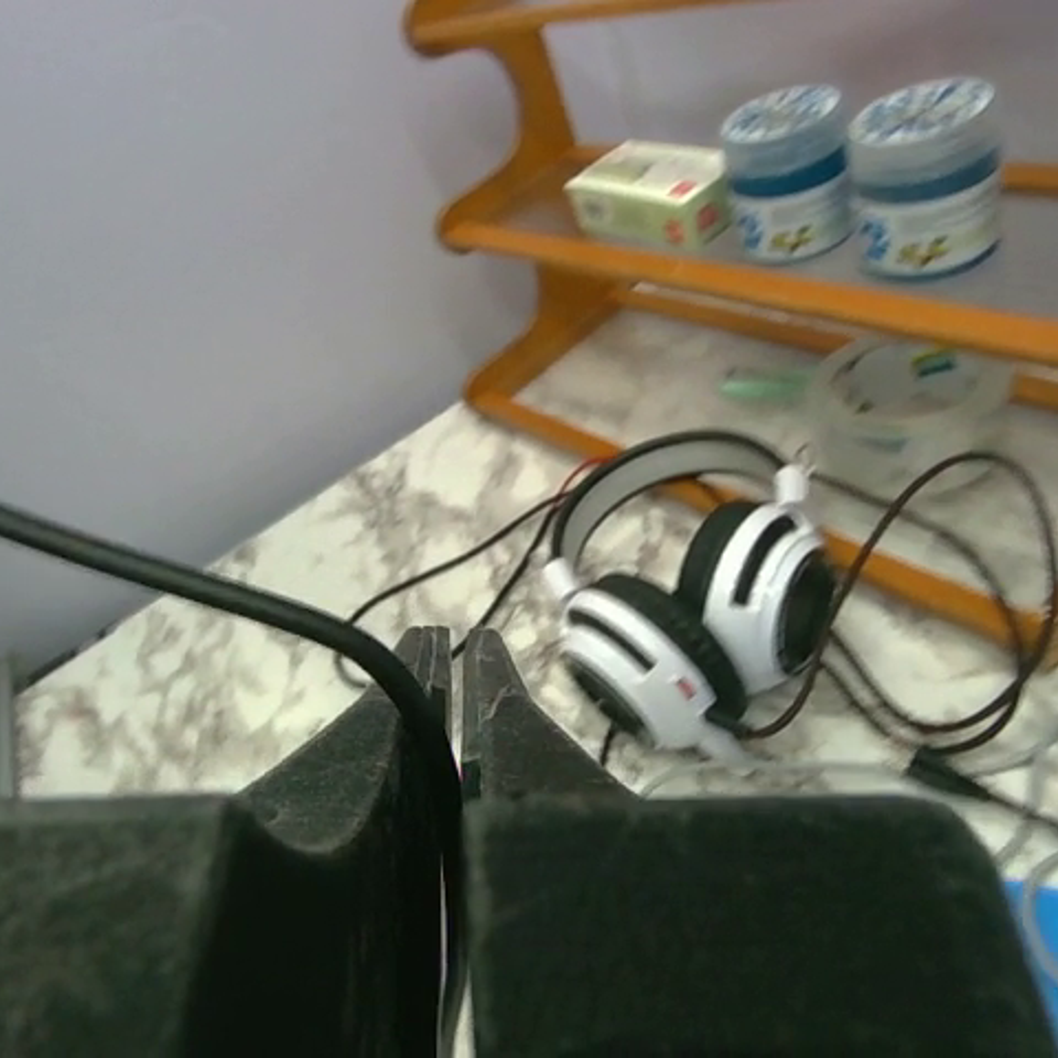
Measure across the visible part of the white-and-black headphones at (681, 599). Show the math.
Physical size ≈ 13.3 cm
Endpoints: (563, 632), (824, 560)
Size in pixels = √((824 - 563)² + (632 - 560)²) = 271 px
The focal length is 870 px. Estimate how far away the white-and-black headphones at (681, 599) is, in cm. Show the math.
Depth = focal length · physical size / size in pixels = 870 · 13.3 / 271 = 42.7 cm
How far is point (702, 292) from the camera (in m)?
0.487
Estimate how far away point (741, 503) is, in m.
0.440
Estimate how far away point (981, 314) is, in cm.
37.7
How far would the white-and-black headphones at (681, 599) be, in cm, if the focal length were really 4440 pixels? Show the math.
Depth = focal length · physical size / size in pixels = 4440 · 13.3 / 271 = 217.9 cm
